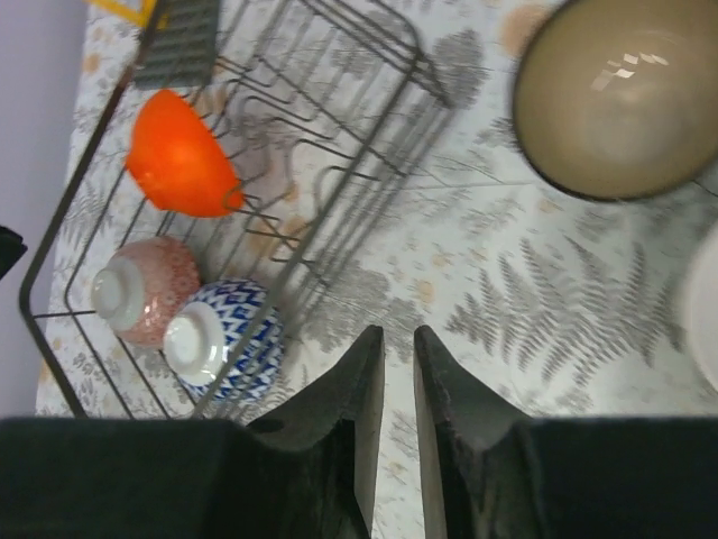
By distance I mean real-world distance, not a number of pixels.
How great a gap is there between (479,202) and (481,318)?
0.085 meters

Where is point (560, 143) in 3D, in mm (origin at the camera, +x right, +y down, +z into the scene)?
(122, -76, 284)

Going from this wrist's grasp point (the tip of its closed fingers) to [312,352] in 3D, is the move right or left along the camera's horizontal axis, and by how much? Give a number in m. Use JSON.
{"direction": "left", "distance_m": 0.053}

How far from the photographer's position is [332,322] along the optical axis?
0.425 metres

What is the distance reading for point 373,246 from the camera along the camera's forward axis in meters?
0.404

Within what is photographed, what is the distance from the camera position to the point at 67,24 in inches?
27.40

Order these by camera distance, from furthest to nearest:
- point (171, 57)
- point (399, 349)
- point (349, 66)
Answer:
1. point (171, 57)
2. point (349, 66)
3. point (399, 349)

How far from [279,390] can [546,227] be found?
279 millimetres

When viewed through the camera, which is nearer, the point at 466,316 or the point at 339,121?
the point at 466,316

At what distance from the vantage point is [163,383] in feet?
1.806

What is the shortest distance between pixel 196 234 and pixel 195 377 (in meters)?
0.182

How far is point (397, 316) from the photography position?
38.8 centimetres

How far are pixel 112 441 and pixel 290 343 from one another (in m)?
0.422

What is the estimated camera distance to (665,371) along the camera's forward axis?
0.280 m

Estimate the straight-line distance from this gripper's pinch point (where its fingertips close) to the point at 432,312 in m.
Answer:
0.227

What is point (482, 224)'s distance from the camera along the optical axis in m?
0.351

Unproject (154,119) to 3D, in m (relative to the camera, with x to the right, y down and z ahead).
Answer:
(-0.155, -0.114, 0.384)

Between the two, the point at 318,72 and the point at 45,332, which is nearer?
the point at 318,72

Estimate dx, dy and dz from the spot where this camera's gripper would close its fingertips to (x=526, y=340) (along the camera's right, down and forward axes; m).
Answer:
(0.105, 0.030, 0.181)

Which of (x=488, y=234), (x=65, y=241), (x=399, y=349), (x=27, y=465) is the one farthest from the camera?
(x=65, y=241)

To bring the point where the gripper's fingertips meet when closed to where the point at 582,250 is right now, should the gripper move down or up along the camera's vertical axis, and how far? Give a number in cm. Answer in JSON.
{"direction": "up", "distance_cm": 3.2}

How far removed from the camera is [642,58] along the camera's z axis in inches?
10.57

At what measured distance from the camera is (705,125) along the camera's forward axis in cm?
23.5

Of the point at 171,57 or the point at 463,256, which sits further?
the point at 171,57

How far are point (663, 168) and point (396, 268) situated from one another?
0.672 ft

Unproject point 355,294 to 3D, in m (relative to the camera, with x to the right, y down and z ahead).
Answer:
(-0.002, 0.021, 0.413)

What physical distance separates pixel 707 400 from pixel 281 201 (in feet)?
1.211
